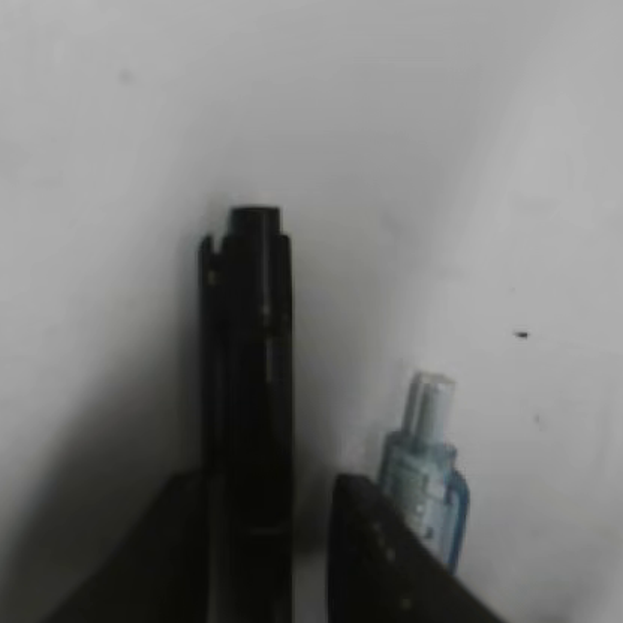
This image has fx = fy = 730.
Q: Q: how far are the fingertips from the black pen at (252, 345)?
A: approx. 35 millimeters
